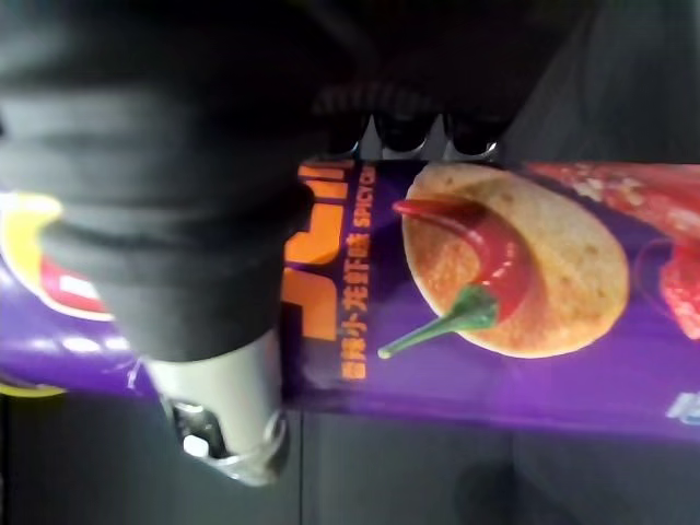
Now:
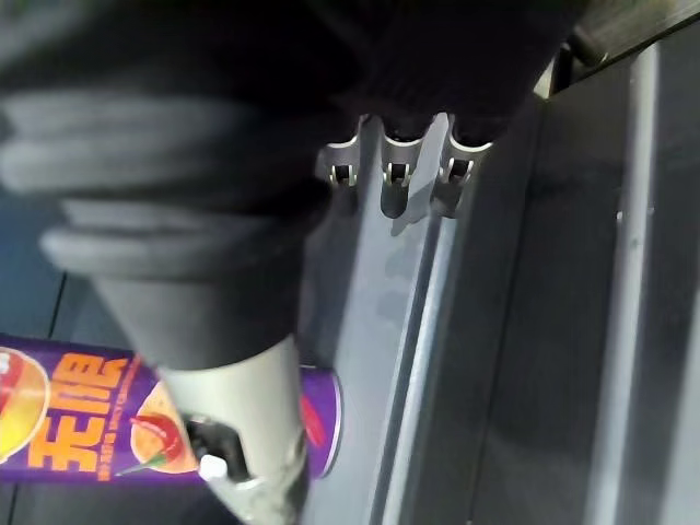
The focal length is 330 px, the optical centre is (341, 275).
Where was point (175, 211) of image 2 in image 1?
on the gripper
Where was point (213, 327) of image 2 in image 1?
on the gripper
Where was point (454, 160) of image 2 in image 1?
on the gripper
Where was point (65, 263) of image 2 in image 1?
moved
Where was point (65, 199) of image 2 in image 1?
on the gripper
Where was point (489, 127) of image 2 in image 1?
on the gripper
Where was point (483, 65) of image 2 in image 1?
on the gripper
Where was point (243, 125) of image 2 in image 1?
on the gripper
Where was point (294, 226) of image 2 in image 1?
on the gripper
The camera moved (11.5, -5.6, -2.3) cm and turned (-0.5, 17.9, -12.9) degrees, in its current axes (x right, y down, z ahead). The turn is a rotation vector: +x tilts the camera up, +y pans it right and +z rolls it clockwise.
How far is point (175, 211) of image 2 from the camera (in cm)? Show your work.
In image 1: it moves with the camera, so can't triangulate
Depth: about 5.1 cm
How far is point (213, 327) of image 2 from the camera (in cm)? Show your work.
In image 1: it moves with the camera, so can't triangulate
Depth: about 6.7 cm
